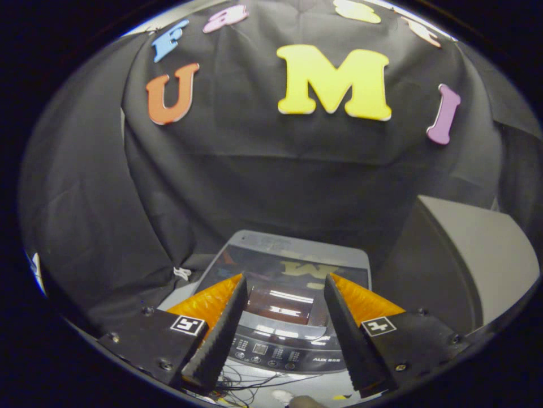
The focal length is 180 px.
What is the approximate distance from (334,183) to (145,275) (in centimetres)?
92.7

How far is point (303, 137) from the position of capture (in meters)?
0.349

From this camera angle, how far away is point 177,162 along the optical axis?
459mm

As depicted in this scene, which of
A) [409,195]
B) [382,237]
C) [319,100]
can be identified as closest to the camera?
[319,100]

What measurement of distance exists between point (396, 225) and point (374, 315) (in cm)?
43.5

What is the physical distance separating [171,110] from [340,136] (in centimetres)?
43.6

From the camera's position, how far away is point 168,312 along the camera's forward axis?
2.74 inches

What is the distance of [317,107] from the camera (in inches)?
11.90

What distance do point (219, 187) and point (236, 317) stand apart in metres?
0.414

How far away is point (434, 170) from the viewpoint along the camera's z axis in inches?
11.73

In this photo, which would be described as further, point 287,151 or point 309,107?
point 287,151

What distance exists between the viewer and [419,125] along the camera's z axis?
255 millimetres

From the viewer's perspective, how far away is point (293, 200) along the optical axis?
0.438 meters

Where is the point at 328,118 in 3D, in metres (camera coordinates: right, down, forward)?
(0.108, -0.196, 0.311)

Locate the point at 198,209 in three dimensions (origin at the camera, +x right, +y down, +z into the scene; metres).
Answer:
(-0.230, 0.021, 0.539)

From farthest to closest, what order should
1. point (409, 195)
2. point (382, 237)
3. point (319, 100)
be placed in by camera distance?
point (382, 237) > point (409, 195) > point (319, 100)

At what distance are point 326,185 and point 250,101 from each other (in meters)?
0.273

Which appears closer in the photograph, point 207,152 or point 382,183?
point 382,183

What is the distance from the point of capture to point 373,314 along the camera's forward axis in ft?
0.239

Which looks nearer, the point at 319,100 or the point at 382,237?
the point at 319,100

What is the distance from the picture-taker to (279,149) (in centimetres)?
37.6

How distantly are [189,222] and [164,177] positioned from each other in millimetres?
194

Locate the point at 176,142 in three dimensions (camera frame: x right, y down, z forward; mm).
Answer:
(-263, -190, 422)
